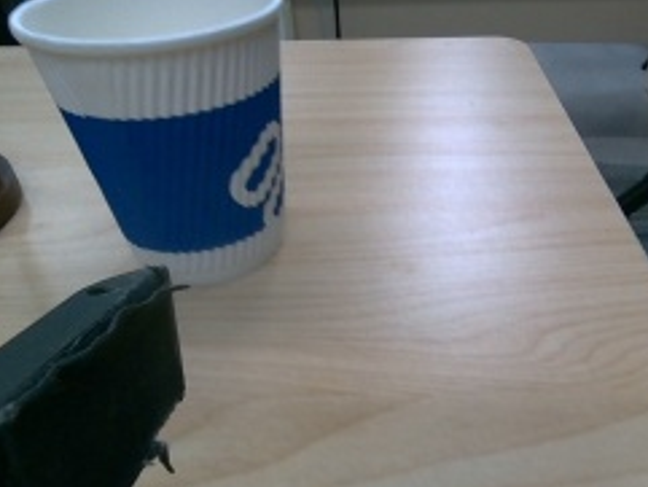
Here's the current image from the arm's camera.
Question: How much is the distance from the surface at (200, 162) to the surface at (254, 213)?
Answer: 31 millimetres

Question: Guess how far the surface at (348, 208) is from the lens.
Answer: 259 millimetres

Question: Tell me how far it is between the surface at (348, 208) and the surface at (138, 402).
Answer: 187 millimetres

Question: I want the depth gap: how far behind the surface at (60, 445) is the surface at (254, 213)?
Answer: 149 millimetres

